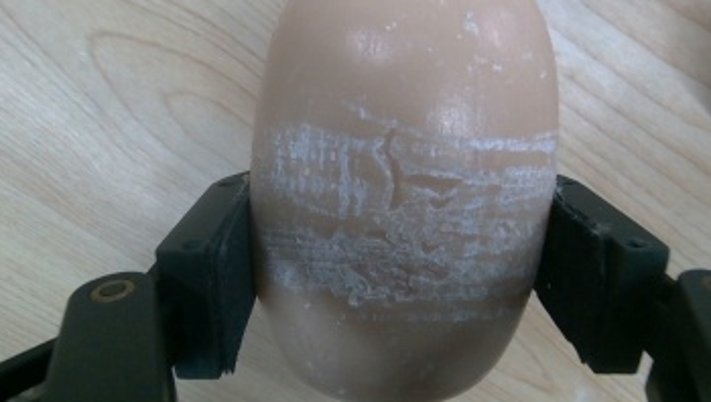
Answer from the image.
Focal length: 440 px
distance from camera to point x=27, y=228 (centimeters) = 12.6
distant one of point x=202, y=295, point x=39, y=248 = point x=39, y=248
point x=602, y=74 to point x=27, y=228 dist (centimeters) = 16.3
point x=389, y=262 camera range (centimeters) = 7.2
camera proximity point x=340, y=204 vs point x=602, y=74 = point x=340, y=204
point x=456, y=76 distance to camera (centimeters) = 6.5
